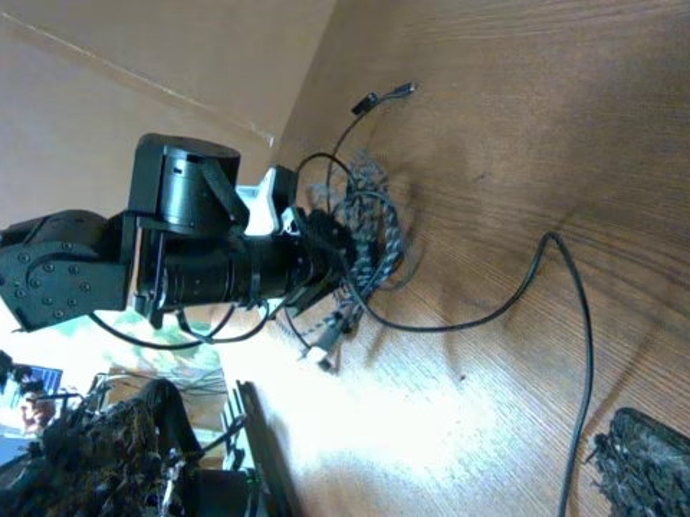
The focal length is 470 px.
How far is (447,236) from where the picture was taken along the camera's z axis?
380 mm

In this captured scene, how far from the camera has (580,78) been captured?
306 mm

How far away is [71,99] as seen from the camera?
79.4 centimetres

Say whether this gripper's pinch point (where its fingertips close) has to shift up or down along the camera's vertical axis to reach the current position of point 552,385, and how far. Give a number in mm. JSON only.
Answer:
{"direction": "down", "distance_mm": 38}

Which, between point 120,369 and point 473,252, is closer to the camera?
point 473,252

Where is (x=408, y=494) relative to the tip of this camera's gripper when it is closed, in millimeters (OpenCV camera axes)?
(38, 135, 237)

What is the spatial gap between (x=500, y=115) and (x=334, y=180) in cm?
29.1

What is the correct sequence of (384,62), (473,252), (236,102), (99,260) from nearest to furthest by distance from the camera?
(99,260) → (473,252) → (384,62) → (236,102)

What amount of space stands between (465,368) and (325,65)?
663 mm

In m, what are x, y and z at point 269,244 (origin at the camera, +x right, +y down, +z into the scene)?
(-0.060, -0.011, 0.386)

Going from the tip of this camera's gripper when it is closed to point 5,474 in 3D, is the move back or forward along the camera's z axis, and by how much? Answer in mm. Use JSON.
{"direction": "back", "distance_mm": 27}

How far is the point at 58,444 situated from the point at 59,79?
0.874m

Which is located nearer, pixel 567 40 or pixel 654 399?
pixel 654 399

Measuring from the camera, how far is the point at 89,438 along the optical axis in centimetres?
7.9

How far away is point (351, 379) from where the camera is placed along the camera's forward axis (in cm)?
44.3

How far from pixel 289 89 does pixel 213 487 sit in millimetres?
702

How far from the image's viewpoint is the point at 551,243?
0.287m

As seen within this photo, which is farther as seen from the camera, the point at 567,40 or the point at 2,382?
the point at 2,382

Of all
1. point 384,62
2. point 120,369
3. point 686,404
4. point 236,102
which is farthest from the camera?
point 120,369

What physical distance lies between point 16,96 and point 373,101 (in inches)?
22.82

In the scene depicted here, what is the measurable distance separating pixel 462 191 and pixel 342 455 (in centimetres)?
25.5

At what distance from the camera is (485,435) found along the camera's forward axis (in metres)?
0.288

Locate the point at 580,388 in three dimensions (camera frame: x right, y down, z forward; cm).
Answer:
(12.8, 7.1, 24.2)

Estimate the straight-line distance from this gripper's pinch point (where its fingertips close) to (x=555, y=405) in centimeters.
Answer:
19.7

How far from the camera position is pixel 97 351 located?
2420 millimetres

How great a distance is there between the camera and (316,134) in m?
0.747

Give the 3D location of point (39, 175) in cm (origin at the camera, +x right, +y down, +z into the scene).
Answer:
(-50.2, -13.7, 81.3)
